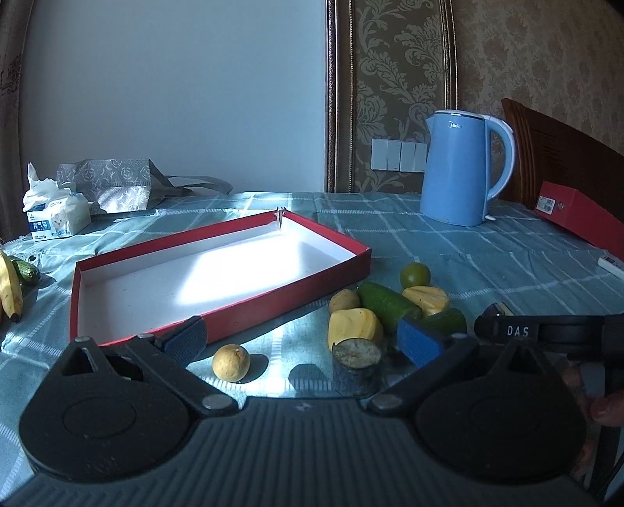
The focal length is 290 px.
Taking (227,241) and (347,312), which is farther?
(227,241)

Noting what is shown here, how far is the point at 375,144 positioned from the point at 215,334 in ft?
2.298

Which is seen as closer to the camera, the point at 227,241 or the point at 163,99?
the point at 227,241

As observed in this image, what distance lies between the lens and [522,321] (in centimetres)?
13.3

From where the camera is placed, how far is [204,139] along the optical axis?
2.584ft

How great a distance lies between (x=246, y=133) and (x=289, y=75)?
20.8 cm

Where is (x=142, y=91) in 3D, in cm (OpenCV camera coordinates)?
(-51.1, -49.7, 72.4)

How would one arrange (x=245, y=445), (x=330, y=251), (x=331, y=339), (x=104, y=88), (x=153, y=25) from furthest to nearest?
(x=104, y=88), (x=153, y=25), (x=330, y=251), (x=331, y=339), (x=245, y=445)

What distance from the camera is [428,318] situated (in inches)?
8.51

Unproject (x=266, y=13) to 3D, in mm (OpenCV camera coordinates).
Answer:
(-106, -685, 639)

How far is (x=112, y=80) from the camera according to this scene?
2.282ft

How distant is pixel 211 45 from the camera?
0.682 m

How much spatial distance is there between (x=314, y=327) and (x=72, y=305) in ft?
0.750

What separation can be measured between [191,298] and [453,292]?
28.6 centimetres

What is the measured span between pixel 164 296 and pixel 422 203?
0.523 m

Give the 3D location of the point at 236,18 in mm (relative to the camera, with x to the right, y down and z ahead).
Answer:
(-199, -679, 648)

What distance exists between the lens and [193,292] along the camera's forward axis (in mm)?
290

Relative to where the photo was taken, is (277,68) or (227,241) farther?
(277,68)

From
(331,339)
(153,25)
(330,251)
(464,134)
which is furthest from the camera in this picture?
(153,25)

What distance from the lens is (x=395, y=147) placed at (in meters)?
0.763

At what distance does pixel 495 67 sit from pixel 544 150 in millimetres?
344

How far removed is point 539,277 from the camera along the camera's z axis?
31.6 centimetres

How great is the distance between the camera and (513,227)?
0.520 m
